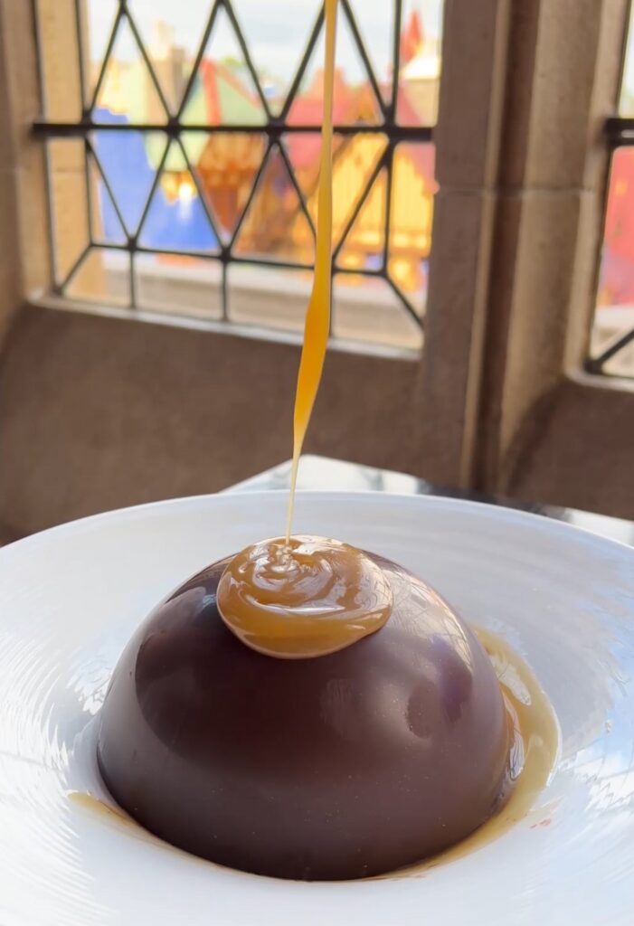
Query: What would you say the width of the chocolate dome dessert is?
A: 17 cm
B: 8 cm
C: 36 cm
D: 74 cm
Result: B
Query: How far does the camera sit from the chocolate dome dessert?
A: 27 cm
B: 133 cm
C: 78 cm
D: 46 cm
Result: A
